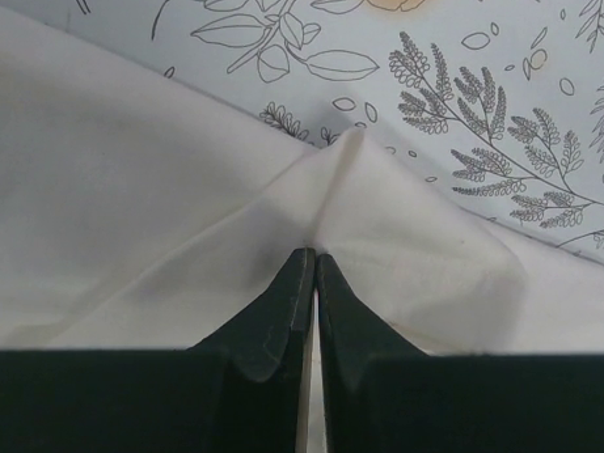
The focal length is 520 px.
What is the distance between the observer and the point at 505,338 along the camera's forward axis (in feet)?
0.671

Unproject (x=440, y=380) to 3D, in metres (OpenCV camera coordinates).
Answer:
(0.009, 0.010, 0.032)

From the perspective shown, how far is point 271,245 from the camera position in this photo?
0.153 meters

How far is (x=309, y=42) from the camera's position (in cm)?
13.0

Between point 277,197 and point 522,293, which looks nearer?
point 277,197

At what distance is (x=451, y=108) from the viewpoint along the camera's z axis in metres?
0.152

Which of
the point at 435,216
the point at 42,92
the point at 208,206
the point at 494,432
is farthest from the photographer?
the point at 435,216

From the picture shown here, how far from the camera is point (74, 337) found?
149mm

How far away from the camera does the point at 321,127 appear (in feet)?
0.474

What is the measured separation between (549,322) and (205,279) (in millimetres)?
143

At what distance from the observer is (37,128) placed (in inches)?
4.80

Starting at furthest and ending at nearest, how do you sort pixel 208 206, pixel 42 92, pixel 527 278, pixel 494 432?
pixel 527 278 → pixel 208 206 → pixel 42 92 → pixel 494 432

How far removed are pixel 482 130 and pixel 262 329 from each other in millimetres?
107

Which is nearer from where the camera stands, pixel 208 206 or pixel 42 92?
pixel 42 92

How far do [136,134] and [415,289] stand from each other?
0.105 meters

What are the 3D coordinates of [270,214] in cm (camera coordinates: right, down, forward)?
(-0.9, -0.4, 14.8)

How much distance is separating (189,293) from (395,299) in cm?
7.0

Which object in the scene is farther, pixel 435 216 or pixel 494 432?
pixel 435 216

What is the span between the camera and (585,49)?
152 mm

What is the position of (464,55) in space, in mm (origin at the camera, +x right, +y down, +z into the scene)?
(47, -49, 143)

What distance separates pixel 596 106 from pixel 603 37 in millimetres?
24

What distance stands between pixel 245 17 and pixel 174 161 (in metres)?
0.041

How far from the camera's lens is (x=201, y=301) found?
156 millimetres
